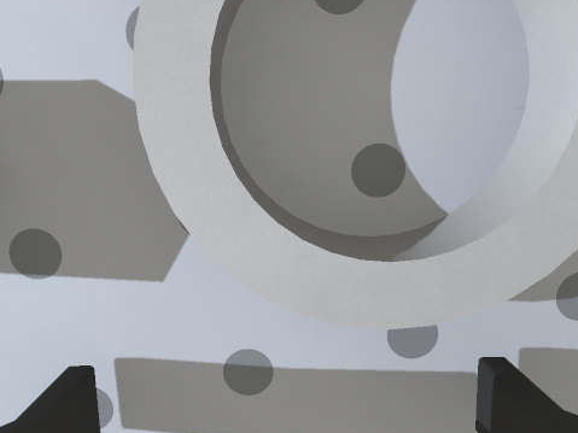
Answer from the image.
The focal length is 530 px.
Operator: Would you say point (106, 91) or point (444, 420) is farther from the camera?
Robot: Point (444, 420) is further.
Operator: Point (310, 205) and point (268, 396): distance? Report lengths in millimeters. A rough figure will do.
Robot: Around 55 mm, point to point.
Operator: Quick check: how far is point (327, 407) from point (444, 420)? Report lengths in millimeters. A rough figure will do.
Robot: ~33 mm
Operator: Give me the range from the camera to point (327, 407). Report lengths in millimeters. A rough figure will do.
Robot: That's 147 mm.
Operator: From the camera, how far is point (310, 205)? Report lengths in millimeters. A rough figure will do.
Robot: I'd estimate 136 mm.
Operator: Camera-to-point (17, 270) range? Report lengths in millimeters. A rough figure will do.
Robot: Maybe 137 mm.
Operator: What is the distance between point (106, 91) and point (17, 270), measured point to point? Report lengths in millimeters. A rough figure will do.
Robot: Around 53 mm, point to point.
